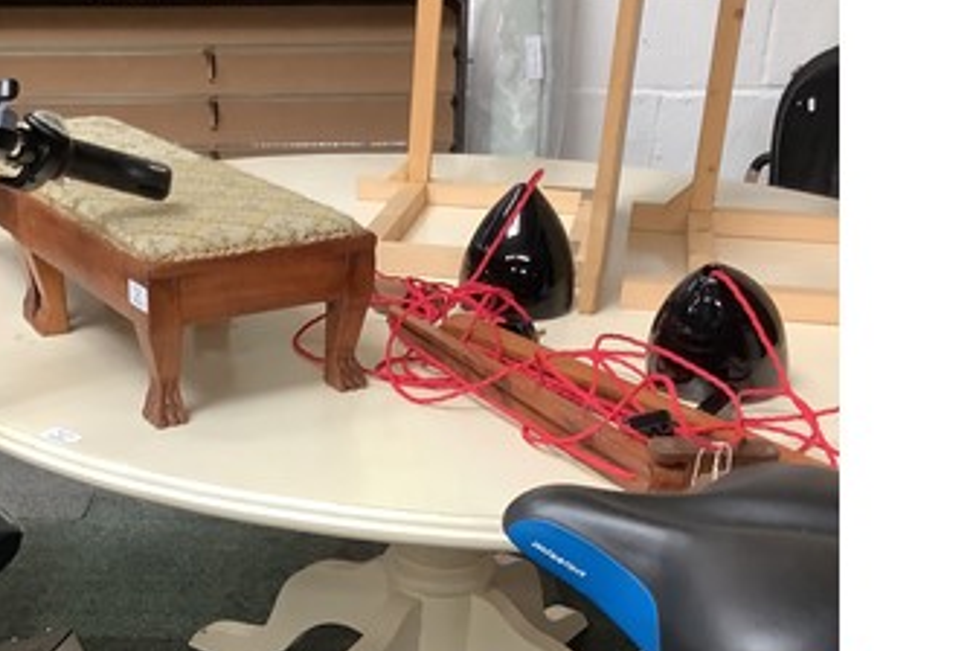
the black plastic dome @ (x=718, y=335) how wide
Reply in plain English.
The black plastic dome @ (x=718, y=335) is approximately 0.5 feet in width.
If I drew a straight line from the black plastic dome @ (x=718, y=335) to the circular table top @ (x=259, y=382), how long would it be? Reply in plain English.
The 3D distance between the black plastic dome @ (x=718, y=335) and the circular table top @ (x=259, y=382) comes to 1.8 feet.
